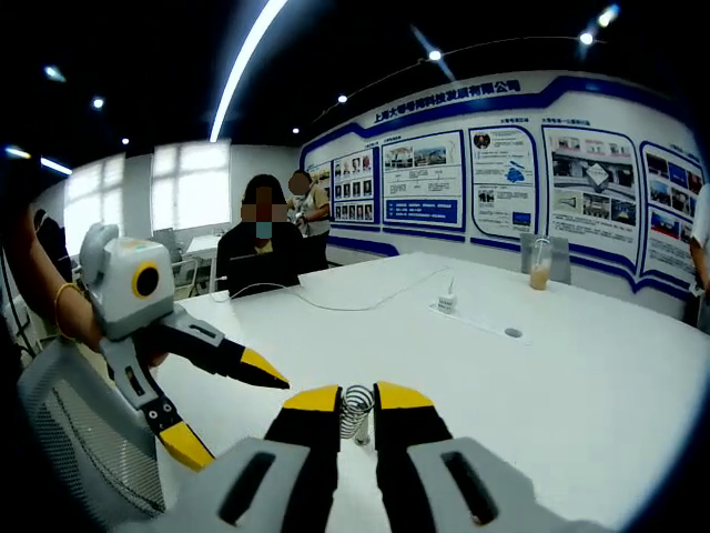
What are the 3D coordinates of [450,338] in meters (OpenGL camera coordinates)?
(0.173, -0.119, -0.403)

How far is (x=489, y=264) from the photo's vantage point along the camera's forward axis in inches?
79.75

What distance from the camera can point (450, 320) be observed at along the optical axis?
0.473 m

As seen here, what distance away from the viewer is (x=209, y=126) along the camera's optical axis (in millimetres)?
3085

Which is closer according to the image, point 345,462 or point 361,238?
point 345,462

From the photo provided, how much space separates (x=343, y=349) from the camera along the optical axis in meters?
0.384

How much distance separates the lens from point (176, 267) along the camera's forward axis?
73.10 inches

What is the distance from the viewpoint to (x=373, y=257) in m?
3.364

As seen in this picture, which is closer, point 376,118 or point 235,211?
point 376,118

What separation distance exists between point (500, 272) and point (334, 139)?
3.605 meters

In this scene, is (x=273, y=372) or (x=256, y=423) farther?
(x=256, y=423)

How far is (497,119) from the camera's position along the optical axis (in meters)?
1.530

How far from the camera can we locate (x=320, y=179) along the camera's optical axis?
13.179 feet

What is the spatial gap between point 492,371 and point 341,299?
41.1cm

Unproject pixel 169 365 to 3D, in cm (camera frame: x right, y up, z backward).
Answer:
(-32.7, -15.7, -28.0)

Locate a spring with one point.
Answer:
(355, 411)

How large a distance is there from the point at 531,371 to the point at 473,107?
2.443 meters

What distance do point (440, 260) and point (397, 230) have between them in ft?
6.223
